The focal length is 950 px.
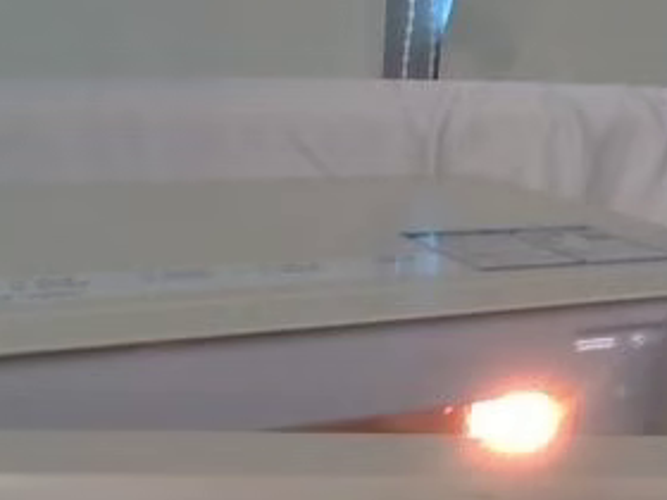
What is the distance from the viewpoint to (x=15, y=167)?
54.1cm

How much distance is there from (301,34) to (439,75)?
14.4cm

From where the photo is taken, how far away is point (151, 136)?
1.863 feet

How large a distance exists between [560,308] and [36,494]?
0.170 meters

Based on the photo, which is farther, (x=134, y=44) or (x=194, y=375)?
(x=134, y=44)

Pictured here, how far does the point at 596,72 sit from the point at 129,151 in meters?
0.577

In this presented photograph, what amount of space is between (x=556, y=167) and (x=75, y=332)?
501 mm

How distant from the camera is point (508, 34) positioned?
934 millimetres

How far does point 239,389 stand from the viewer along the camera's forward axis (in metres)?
0.241

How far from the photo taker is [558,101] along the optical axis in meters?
0.672

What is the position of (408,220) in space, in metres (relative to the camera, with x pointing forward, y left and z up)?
(0.420, -0.034, 0.013)

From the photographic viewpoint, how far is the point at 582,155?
2.249 feet

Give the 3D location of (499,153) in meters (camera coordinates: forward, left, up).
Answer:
(0.656, -0.115, 0.066)

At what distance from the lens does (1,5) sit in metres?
0.763

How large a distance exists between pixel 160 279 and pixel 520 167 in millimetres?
422

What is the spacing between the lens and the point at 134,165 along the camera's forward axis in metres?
0.565

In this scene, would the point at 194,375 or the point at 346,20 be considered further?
the point at 346,20

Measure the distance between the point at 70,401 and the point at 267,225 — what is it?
180mm

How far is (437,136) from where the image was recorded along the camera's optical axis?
0.637 metres

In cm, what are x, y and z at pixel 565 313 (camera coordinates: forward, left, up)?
(28.3, -7.0, -1.9)
